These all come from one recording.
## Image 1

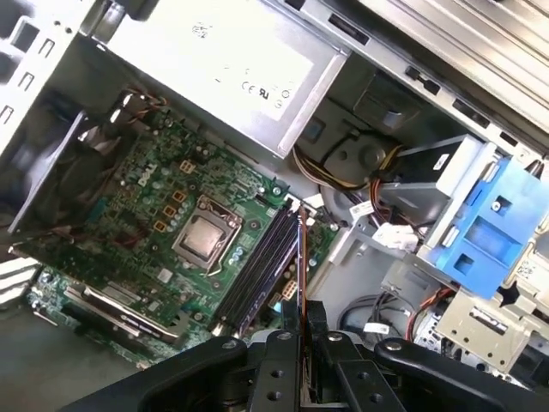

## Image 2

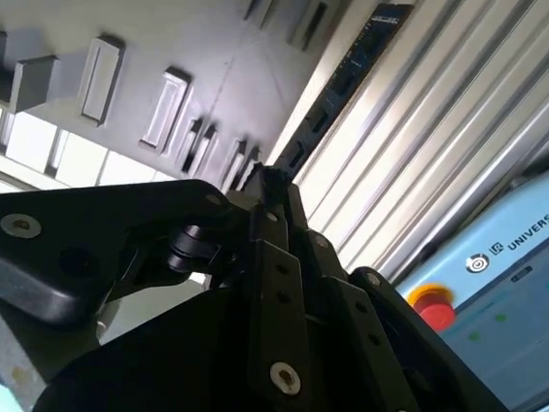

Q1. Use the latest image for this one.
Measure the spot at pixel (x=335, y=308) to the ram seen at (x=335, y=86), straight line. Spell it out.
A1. nine centimetres

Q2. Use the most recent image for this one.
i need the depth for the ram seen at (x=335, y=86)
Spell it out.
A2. fourteen centimetres

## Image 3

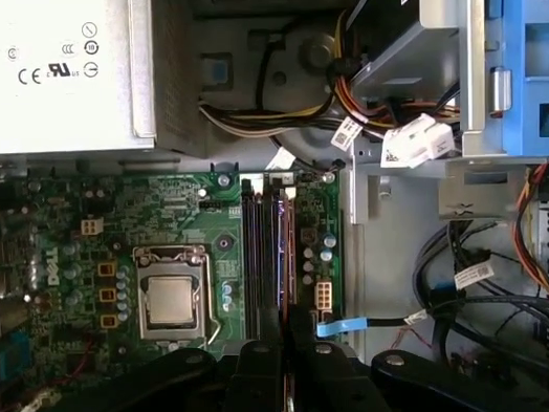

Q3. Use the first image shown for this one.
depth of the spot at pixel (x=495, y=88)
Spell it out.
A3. twenty centimetres

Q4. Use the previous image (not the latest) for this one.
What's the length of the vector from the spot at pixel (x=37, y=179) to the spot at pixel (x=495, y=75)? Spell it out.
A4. thirty-five centimetres

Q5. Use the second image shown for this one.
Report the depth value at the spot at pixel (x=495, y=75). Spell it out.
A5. twenty-seven centimetres

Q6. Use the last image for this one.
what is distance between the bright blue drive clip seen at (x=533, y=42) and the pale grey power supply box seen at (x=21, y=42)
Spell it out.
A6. seventeen centimetres

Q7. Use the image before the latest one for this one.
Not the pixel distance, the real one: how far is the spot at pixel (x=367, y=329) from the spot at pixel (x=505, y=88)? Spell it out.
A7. twenty-six centimetres

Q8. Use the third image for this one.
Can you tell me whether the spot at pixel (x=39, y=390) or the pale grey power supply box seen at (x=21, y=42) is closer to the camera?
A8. the pale grey power supply box seen at (x=21, y=42)

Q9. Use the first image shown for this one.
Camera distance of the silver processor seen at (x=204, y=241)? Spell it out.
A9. thirty-five centimetres

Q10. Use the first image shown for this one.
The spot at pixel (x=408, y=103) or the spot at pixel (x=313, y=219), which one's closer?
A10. the spot at pixel (x=408, y=103)

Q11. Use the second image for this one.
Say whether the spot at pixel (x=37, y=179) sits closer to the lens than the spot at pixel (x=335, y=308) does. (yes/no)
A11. no

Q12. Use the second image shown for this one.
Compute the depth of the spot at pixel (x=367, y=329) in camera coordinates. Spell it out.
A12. eight centimetres

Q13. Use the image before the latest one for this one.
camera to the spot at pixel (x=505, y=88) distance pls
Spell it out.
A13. twenty-seven centimetres

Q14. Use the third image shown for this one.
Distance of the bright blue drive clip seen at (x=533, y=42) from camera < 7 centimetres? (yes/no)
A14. no

